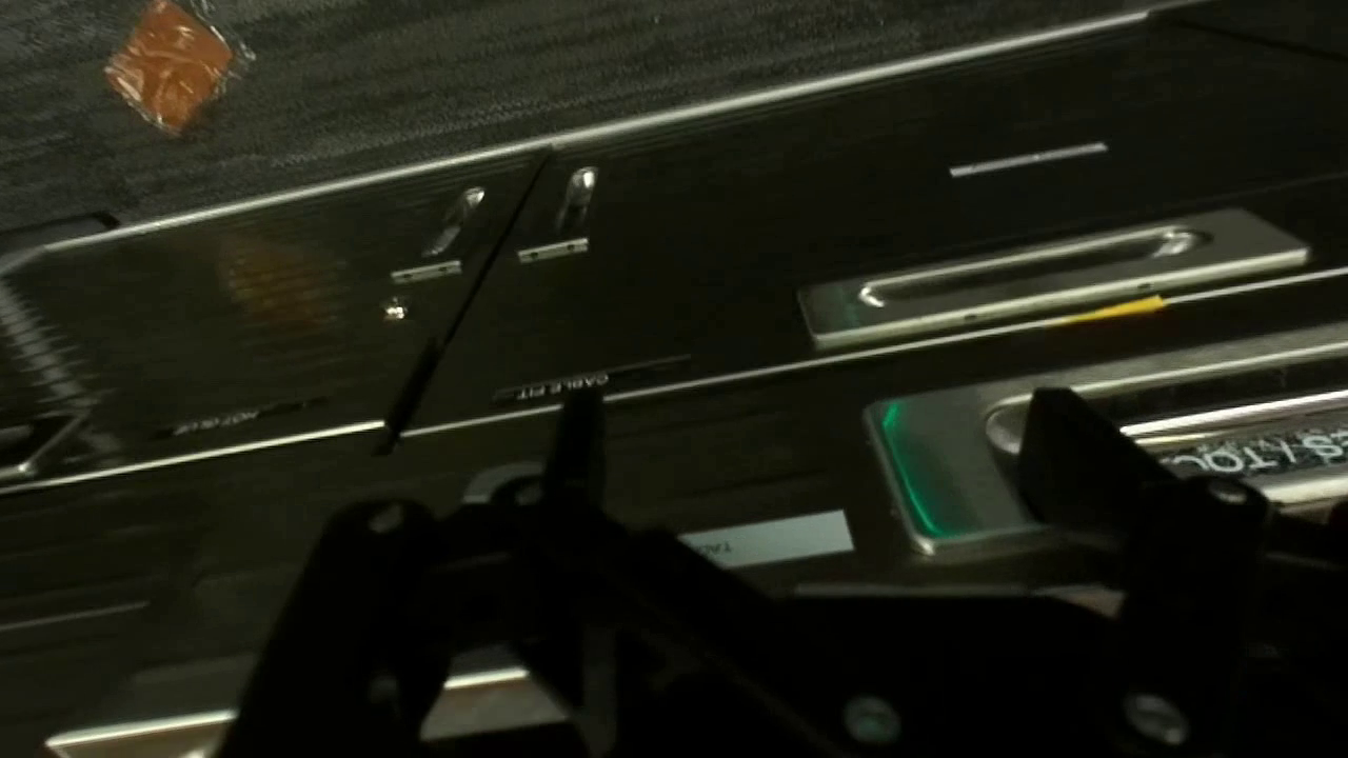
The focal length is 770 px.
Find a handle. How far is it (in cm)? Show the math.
Location: (1052, 278)
Endpoints: (806, 321), (1290, 233)
Size in the image = √((1290 − 806)² + (321 − 233)²) = 492 px
True size ≈ 18.9 cm
Distance from the camera = focal length × true size ÷ size in the image = 770 × 18.9 ÷ 492 = 29.6 cm
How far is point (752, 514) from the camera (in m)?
0.235
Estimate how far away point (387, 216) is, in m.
0.584
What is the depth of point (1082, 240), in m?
0.336
